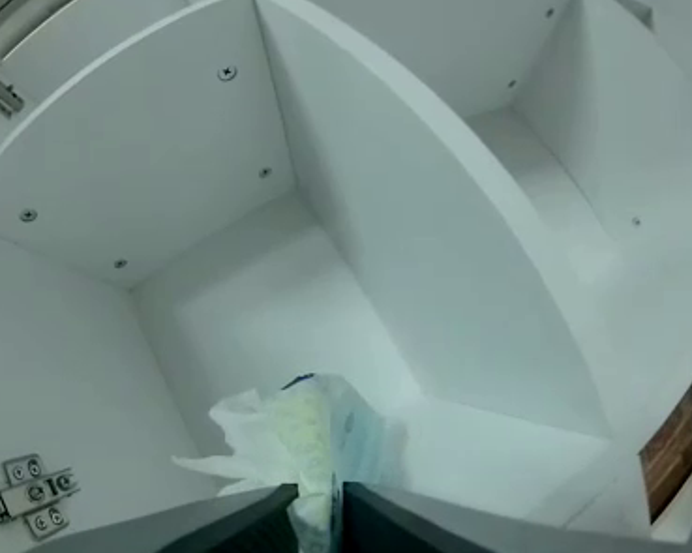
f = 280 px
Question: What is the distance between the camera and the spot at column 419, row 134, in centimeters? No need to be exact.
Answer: 11 centimeters

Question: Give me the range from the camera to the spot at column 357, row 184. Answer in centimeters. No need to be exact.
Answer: 20 centimeters

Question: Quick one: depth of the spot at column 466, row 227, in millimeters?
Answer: 115 millimeters

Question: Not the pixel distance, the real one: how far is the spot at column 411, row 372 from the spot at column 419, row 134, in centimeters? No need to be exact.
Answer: 26 centimeters

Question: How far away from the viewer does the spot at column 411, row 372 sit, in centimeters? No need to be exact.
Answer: 30 centimeters

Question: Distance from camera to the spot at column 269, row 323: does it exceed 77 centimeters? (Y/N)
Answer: N

